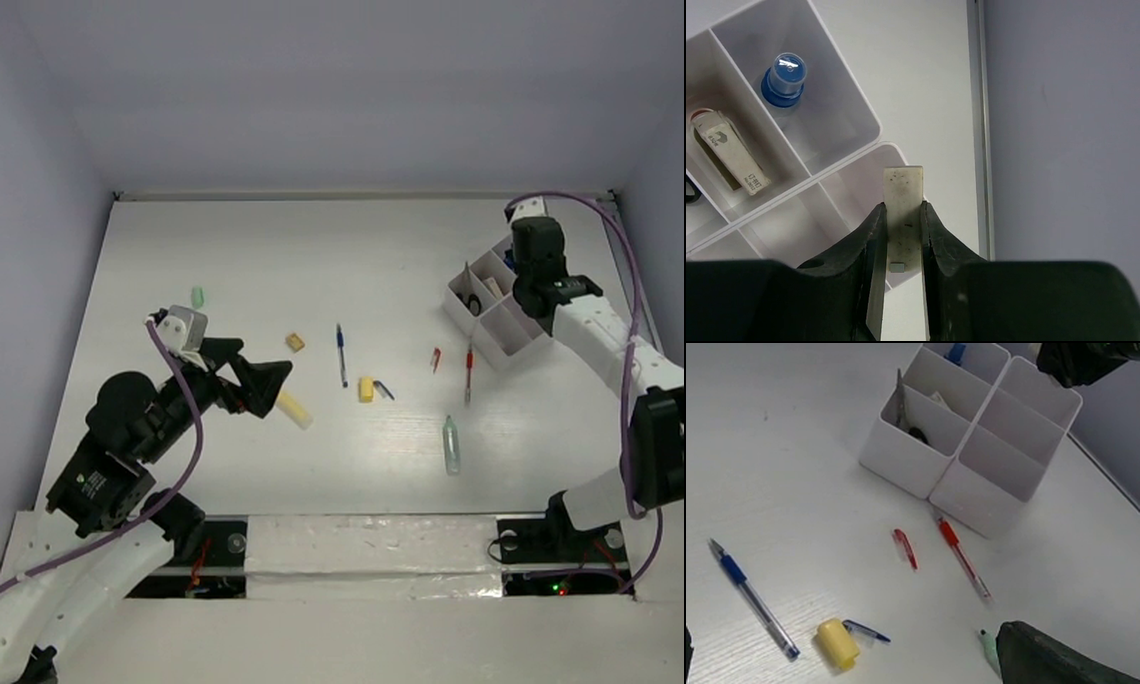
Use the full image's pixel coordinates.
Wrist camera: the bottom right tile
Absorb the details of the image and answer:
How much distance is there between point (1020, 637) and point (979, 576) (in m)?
0.450

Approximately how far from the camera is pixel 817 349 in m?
0.725

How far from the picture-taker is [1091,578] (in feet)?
2.149

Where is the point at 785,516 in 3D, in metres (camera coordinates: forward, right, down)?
(0.519, -0.129, 0.004)

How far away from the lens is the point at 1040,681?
0.116 metres

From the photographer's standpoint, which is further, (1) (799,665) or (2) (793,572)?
(2) (793,572)

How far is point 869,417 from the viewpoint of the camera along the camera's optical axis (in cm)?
67.7

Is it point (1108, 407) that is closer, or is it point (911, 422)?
point (911, 422)

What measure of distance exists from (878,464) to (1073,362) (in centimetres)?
22.7

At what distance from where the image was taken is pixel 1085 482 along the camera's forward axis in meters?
0.787

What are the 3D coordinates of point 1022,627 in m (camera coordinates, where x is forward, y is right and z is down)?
(0.136, 0.028, 0.030)

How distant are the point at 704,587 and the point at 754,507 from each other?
107mm

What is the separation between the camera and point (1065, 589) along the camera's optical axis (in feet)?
2.042

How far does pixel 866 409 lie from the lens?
2.242ft

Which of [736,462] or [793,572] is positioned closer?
[793,572]

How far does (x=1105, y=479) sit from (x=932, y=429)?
339mm

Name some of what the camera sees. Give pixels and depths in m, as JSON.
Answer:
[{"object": "organizer tray", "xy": [972, 500], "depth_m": 0.594}]

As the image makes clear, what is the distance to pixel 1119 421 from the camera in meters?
0.848
